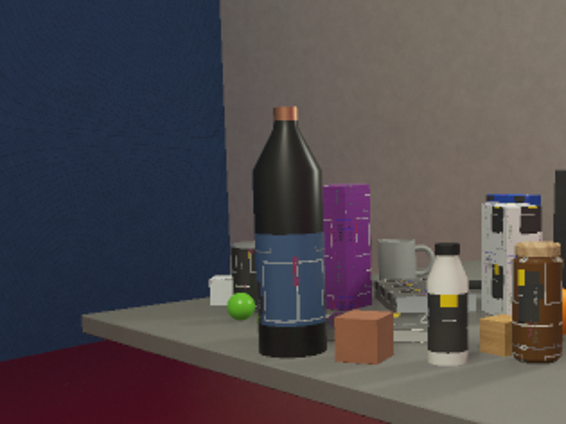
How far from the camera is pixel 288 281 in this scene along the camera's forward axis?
1.139 metres

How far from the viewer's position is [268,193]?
1139 millimetres

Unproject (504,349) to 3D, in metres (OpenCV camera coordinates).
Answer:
(0.272, 0.169, 1.102)

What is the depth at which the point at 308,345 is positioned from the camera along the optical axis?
3.767 feet

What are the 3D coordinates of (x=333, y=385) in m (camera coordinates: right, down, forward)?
(0.055, 0.194, 1.015)

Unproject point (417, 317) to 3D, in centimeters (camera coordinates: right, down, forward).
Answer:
(19.3, 15.1, 130.3)

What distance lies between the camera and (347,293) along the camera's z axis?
146.9 centimetres

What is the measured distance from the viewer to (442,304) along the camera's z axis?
3.492 ft

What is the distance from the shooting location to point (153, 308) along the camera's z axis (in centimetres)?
157.0

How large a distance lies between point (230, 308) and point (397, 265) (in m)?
0.428

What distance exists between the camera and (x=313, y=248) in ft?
3.764

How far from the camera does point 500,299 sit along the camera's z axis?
1354mm

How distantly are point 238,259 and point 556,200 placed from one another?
525mm

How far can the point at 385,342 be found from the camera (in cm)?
110.9

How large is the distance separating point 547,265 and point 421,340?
9.24 inches
